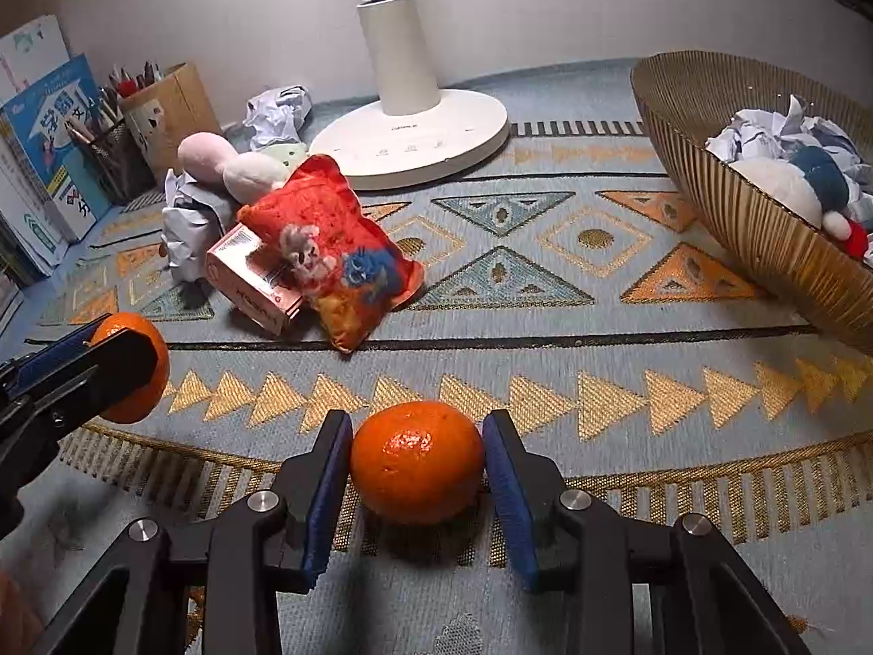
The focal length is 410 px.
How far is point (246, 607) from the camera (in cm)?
5.0
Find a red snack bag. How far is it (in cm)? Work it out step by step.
Position in the image: (335, 249)
Edges: (292, 284), (374, 221)
Size in the image = sqrt((374 - 292)^2 + (284 - 221)^2) = 103 px
Physical size ≈ 4.7 cm
Distance = focal length * physical size / size in the image = 410 * 4.7 / 103 = 18.7 cm
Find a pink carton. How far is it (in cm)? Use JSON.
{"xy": [251, 279], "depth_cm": 18.1}
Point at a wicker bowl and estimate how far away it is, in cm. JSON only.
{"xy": [766, 236], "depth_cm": 9.8}
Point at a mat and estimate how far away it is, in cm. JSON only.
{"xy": [544, 255], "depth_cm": 19.3}
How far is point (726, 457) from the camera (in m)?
0.11
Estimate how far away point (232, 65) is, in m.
0.35
